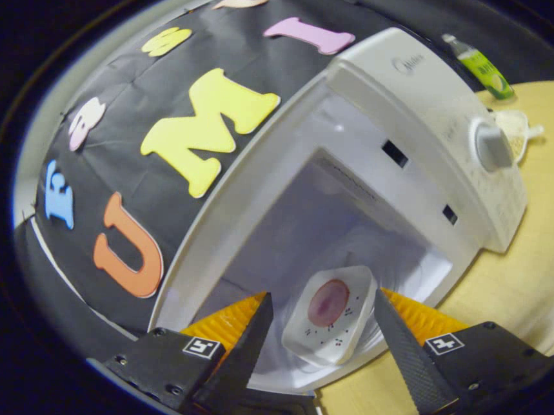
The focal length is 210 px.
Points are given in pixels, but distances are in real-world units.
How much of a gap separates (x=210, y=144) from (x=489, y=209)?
579 mm

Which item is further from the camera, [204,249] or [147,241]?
[147,241]

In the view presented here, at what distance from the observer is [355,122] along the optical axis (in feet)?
0.370

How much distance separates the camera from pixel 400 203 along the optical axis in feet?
0.424

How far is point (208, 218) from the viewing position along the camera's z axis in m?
0.123

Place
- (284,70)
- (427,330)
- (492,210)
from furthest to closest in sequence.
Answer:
(284,70) > (492,210) > (427,330)

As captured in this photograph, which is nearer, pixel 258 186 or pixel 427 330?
pixel 427 330

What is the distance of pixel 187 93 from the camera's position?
503mm

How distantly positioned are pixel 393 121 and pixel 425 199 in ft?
0.246

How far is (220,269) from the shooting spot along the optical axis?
13.2 cm

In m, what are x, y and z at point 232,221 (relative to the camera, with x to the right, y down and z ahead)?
(-0.028, 0.010, 0.125)

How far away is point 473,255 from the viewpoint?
0.145 meters

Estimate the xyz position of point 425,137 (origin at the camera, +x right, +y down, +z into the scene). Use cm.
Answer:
(8.9, -5.1, 9.6)

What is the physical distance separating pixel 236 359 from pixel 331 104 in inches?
6.35

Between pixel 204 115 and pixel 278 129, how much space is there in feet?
1.684

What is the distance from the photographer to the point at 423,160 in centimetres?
11.4

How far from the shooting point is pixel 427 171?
120mm

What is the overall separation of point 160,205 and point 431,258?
24.03 inches

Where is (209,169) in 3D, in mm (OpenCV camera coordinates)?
(-182, -112, 518)

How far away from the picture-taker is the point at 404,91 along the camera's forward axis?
83mm

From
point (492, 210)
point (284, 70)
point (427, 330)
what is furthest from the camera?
point (284, 70)

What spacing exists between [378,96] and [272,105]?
48.3 cm

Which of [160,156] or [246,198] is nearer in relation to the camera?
[246,198]
